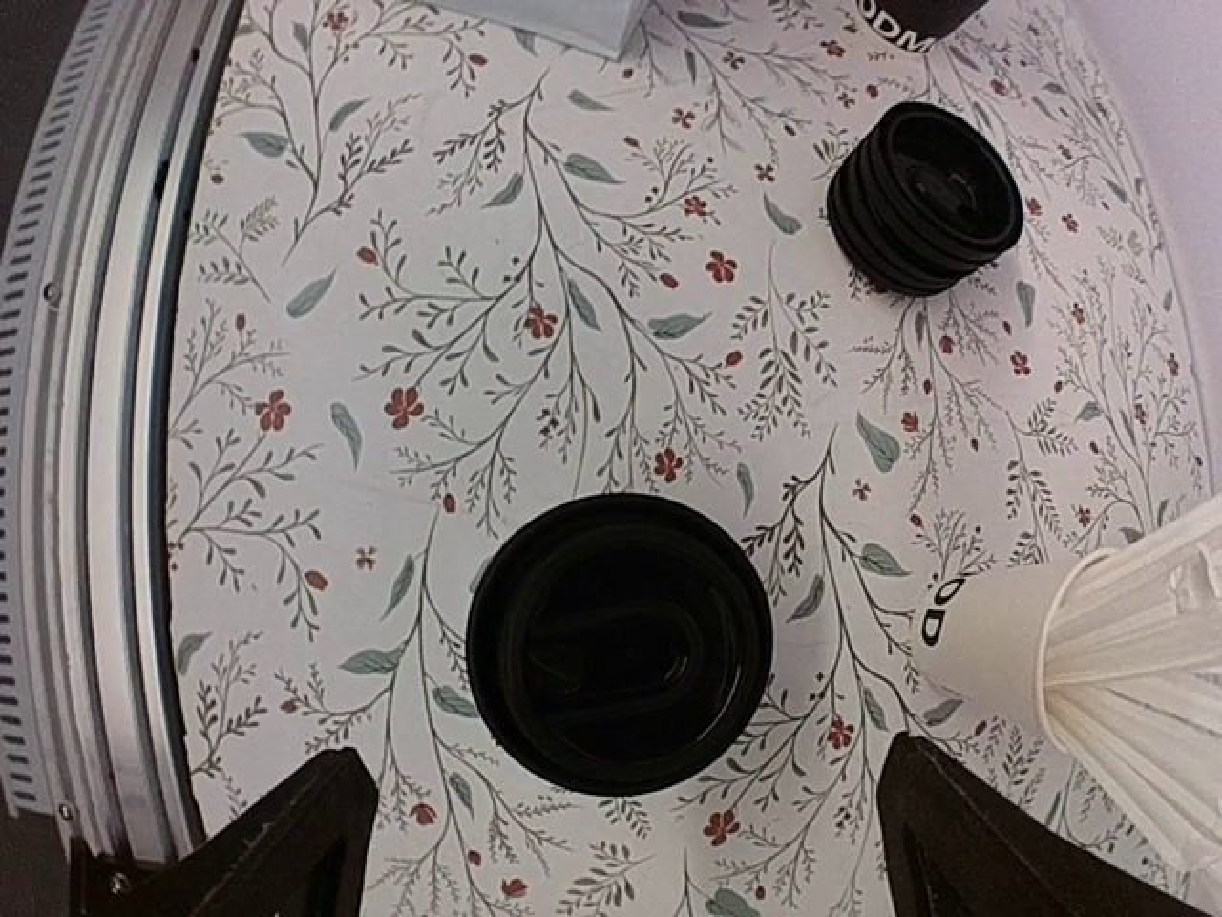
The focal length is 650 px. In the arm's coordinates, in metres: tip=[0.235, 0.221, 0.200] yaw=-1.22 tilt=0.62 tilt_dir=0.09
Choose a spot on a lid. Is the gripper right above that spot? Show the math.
Lid: at (621, 621)
Where the gripper would land: (574, 699)
Gap right in the picture ~ 0.014 m
Gap up in the picture ~ 0.020 m
Picture right, in the arm's axes = (cos(yaw), sin(yaw)) = (cos(-1.22), sin(-1.22)) = (0.344, -0.939)
Picture up, in the arm's axes = (-sin(yaw), cos(yaw)) = (0.939, 0.344)
Move = gap right * picture right + gap up * picture up = 0.014 * (0.344, -0.939) + 0.020 * (0.939, 0.344) = (0.024, -0.006) m
Target = tip + move = (0.235, 0.221) + (0.024, -0.006) = (0.259, 0.215) m
Distance to move = sqrt(0.024**2 + (-0.006)**2) = 0.025 m
Lined up (within 0.02 m)? 0.025 >= 0.02, so no
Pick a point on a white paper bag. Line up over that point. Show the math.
White paper bag: at (596, 27)
Where the gripper would land: (574, 699)
Gap right in the picture ~ 0.025 m
Gap up in the picture ~ 0.312 m
Picture right, in the arm's axes = (cos(yaw), sin(yaw)) = (cos(-1.22), sin(-1.22)) = (0.344, -0.939)
Picture up, in the arm's axes = (-sin(yaw), cos(yaw)) = (0.939, 0.344)
Move = gap right * picture right + gap up * picture up = 0.025 * (0.344, -0.939) + 0.312 * (0.939, 0.344) = (0.302, 0.084) m
Target = tip + move = (0.235, 0.221) + (0.302, 0.084) = (0.537, 0.305) m
Distance to move = sqrt(0.302**2 + 0.084**2) = 0.313 m
Lined up before moving (within 0.02 m)? 0.313 >= 0.02, so no
